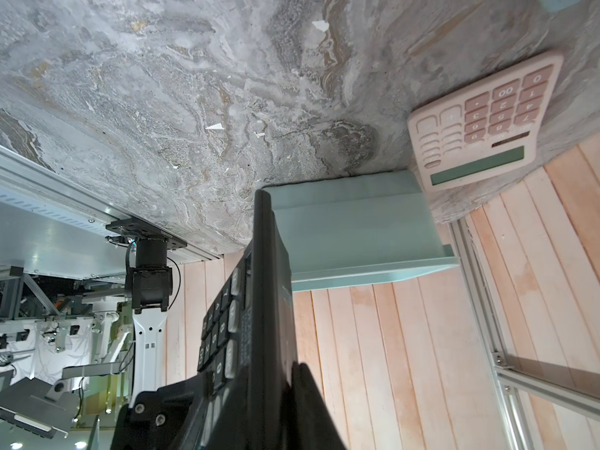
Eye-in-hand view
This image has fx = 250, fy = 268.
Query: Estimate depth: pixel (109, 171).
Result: about 0.294 metres
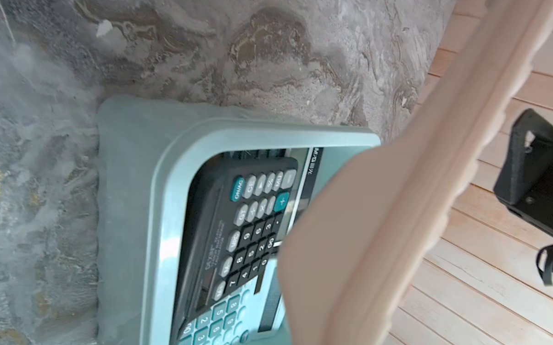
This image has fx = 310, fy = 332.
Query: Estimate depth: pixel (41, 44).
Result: about 0.224 metres
